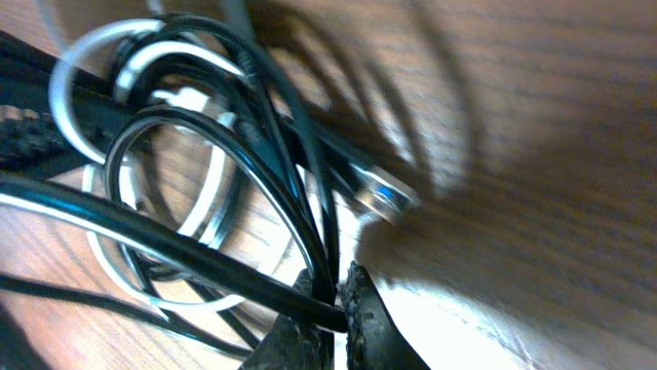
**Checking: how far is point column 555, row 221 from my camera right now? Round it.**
Approx. 8 cm.

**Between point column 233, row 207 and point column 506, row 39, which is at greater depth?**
Point column 233, row 207.

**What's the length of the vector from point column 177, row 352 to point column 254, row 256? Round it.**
Approx. 9 cm.

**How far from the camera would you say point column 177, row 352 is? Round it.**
Approx. 17 cm.

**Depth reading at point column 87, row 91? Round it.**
Approx. 11 cm.

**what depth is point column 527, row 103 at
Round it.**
Approx. 8 cm.

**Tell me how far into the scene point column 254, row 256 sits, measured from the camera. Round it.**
Approx. 13 cm.

